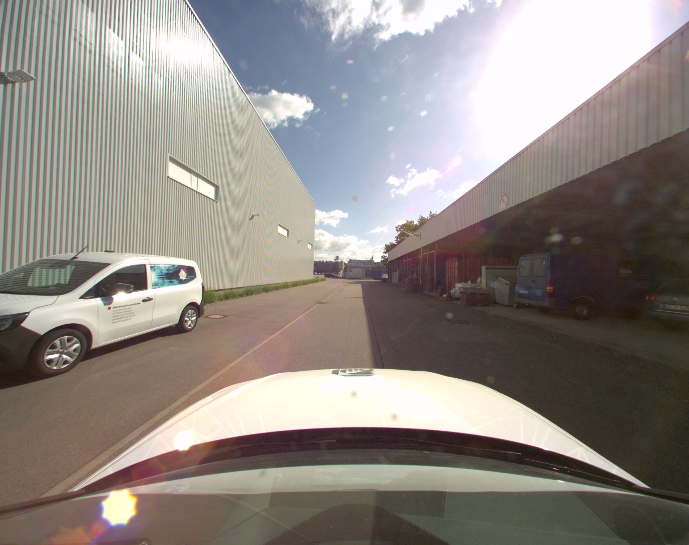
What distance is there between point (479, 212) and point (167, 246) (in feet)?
47.2

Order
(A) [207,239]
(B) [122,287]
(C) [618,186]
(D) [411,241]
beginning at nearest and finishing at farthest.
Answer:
(B) [122,287] → (C) [618,186] → (A) [207,239] → (D) [411,241]

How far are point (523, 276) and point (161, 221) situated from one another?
15505 mm

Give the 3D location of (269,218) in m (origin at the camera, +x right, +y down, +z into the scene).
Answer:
(-7.78, -5.07, 25.09)

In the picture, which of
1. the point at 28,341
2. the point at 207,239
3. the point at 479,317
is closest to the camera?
the point at 28,341

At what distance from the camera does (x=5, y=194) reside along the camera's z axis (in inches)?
255

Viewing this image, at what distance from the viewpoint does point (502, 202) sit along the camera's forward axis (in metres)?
9.69

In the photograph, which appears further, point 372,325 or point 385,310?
point 385,310

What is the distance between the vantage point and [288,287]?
23.3 metres

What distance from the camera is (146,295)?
502 centimetres

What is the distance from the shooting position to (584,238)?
1996 cm

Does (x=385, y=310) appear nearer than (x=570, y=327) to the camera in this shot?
No

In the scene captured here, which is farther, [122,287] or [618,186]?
[618,186]

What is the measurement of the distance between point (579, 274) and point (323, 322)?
8.71m

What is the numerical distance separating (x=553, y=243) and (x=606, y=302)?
1698 cm

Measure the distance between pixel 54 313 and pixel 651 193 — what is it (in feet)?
60.5

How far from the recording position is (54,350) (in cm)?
356

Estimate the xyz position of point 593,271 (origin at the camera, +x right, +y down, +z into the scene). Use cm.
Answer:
(821, 3, 866)

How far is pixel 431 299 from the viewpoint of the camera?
15.5m

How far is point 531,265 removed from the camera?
380 inches

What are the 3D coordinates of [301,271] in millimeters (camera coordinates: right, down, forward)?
(-7317, 68, 39708)

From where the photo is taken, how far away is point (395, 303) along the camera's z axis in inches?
526

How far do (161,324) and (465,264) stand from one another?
15.6 m
